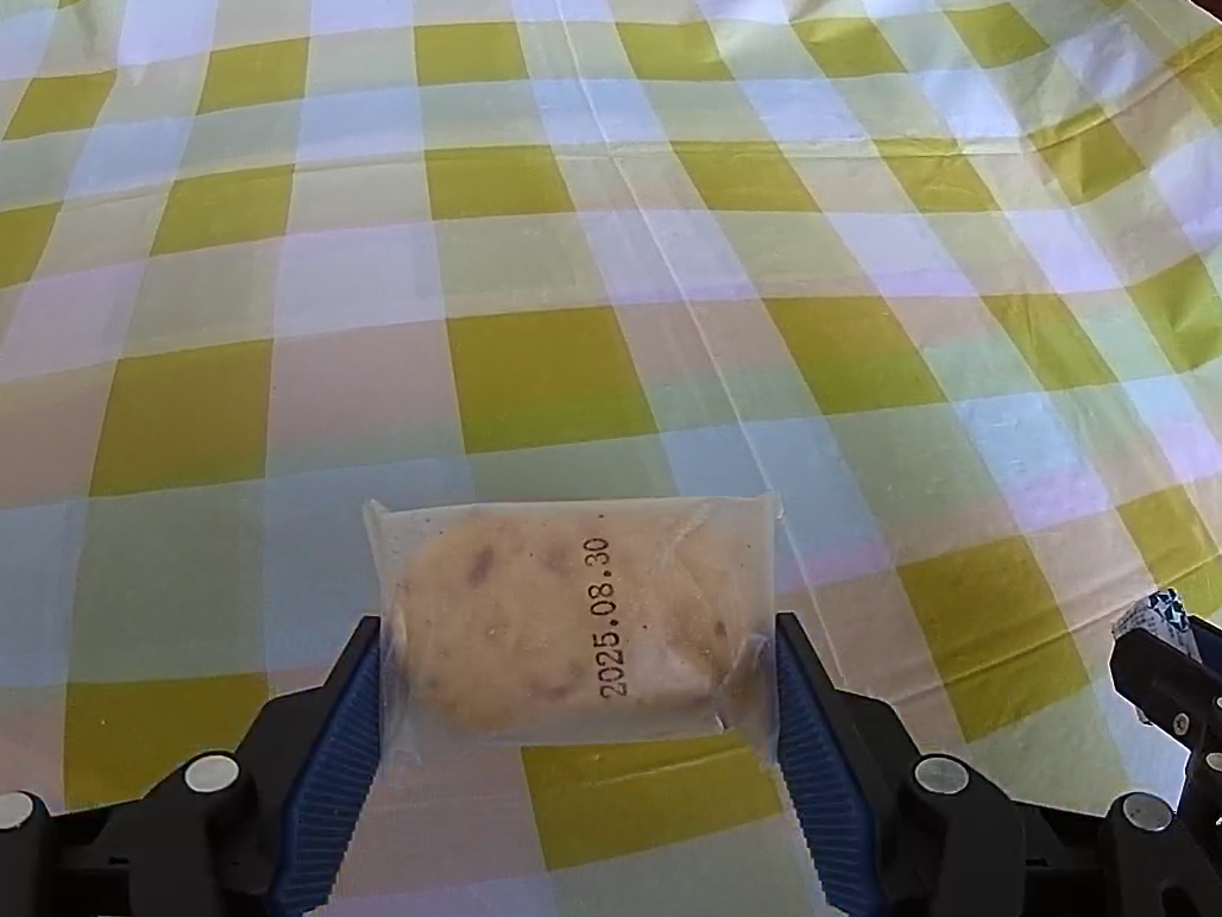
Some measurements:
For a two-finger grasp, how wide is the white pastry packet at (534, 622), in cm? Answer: 3.8
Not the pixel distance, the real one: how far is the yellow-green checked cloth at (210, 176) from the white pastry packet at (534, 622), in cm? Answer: 26.9
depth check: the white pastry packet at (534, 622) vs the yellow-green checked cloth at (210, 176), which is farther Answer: yellow-green checked cloth
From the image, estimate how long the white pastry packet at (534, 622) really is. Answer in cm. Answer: 6.2
